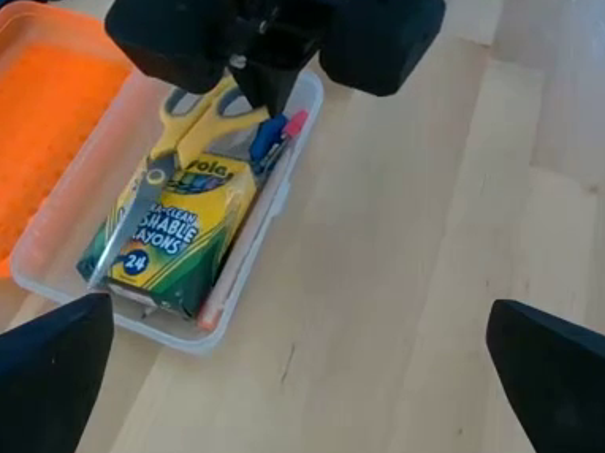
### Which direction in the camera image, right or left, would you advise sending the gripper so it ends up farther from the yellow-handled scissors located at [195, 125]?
right

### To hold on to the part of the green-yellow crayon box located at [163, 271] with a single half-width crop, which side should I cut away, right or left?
right

